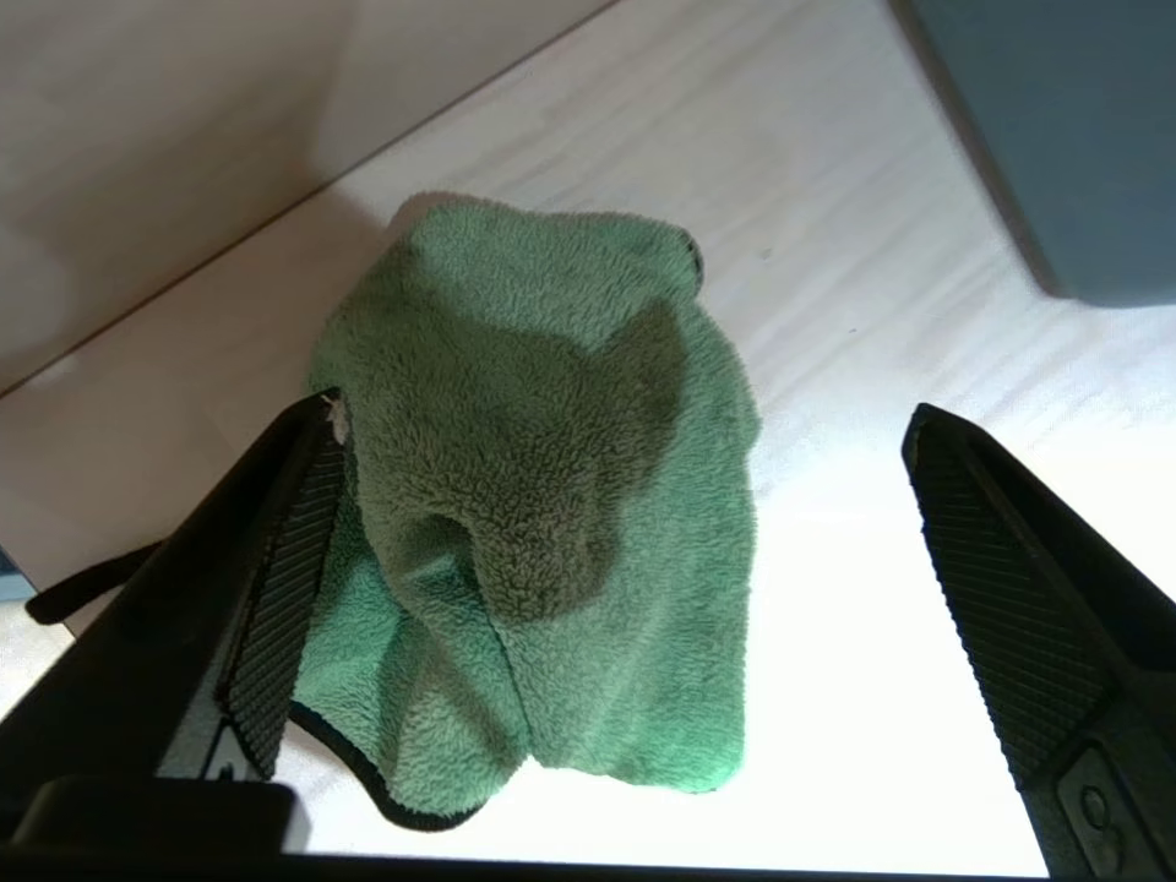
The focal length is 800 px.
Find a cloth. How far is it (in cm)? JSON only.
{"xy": [529, 491], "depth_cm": 17.1}
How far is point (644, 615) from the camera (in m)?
0.205
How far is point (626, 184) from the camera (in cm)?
24.2
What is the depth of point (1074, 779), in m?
0.082
